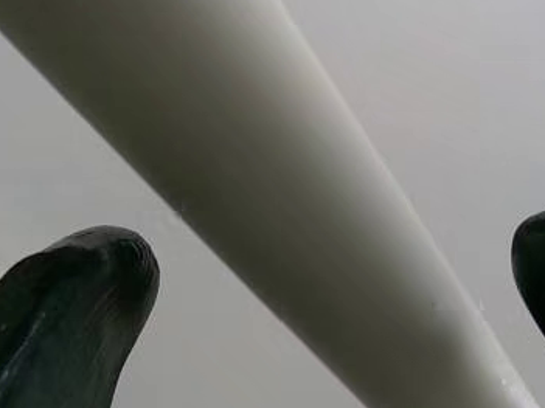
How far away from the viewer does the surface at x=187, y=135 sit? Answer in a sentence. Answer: I'd estimate 7.1cm.
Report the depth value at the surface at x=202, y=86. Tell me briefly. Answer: Depth: 6.8cm.
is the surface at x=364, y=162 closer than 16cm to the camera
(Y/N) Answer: Y
